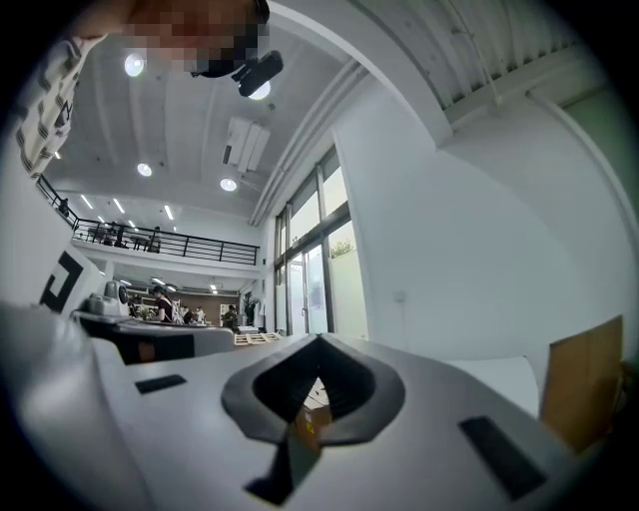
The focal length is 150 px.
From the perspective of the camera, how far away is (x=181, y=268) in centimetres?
396.8

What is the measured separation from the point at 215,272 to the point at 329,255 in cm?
432.1

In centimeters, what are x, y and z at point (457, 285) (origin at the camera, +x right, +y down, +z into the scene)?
(95.3, 20.0, 82.7)

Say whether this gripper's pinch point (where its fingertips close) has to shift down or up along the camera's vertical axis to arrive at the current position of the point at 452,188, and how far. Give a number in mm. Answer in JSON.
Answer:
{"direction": "up", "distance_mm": 595}

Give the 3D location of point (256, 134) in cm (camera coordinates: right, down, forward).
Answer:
(-160.2, -305.4, 295.6)

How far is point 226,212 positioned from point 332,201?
467.7cm

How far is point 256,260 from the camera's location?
5482 mm

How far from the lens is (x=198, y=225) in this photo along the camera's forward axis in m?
4.633

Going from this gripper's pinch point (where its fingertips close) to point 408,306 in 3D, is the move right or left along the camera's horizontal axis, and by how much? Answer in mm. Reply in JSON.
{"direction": "right", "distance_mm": 733}

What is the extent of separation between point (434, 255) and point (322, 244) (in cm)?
191.8

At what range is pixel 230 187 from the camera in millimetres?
4227

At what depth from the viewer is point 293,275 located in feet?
12.448

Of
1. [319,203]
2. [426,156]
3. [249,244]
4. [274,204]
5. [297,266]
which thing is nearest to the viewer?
[426,156]

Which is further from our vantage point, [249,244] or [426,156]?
[249,244]

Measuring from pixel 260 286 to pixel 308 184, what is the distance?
3682 mm

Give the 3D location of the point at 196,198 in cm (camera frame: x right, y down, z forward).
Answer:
(-475.5, -226.3, 457.7)

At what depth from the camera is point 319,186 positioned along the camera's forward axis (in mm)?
3127

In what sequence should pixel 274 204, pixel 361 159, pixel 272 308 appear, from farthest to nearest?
pixel 274 204, pixel 272 308, pixel 361 159

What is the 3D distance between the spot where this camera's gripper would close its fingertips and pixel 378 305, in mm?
1418

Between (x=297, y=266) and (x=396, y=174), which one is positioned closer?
(x=396, y=174)

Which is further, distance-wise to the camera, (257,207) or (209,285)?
(209,285)

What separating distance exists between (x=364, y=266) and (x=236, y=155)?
4537 mm

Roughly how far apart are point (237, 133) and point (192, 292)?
21.540ft

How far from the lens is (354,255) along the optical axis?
7.020 ft

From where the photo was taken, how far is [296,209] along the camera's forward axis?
425.7cm

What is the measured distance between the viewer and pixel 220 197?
511.4cm

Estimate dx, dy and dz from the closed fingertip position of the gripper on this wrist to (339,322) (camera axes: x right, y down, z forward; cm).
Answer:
(30.3, 96.1, 210.1)
